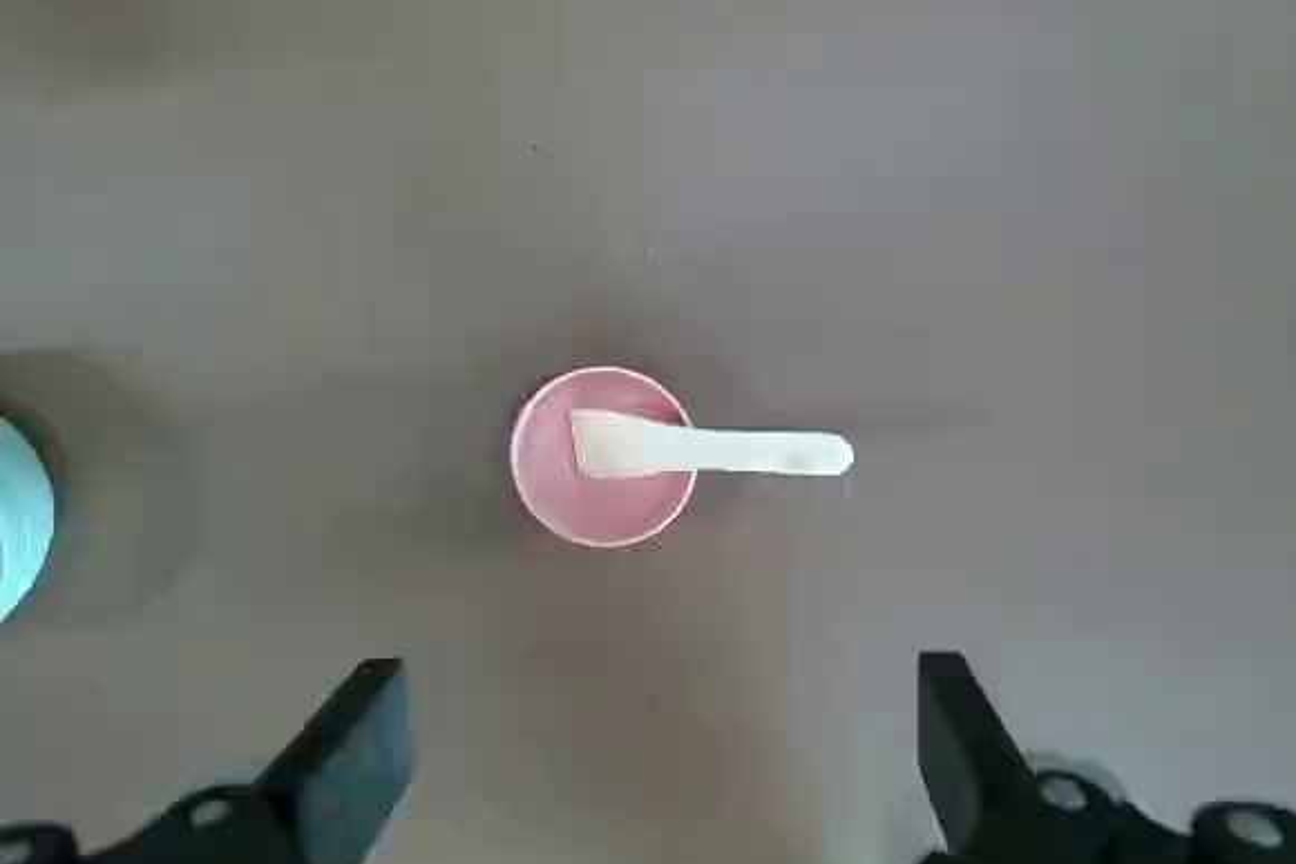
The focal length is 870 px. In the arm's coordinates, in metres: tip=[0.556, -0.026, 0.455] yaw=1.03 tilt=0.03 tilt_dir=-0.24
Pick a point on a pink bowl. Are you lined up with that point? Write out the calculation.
Pink bowl: pixel (586, 512)
Going straight down, the gripper lands at: (702, 344)
Offset right in the picture ~ -0.078 m
Offset up in the picture ~ -0.109 m
Picture right, in the arm's axes = (cos(yaw), sin(yaw)) = (cos(1.03), sin(1.03)) = (0.515, 0.857)
Picture up, in the arm's axes = (-sin(yaw), cos(yaw)) = (-0.857, 0.515)
Move = offset right * picture right + offset up * picture up = -0.078 * (0.515, 0.857) + (-0.109) * (-0.857, 0.515) = (0.053, -0.123) m
Goal = tip + move = (0.556, -0.026) + (0.053, -0.123) = (0.609, -0.149) m
Distance to move = sqrt(0.053**2 + (-0.123)**2) = 0.134 m
Lined up (within 0.02 m)? 0.134 >= 0.02, so no
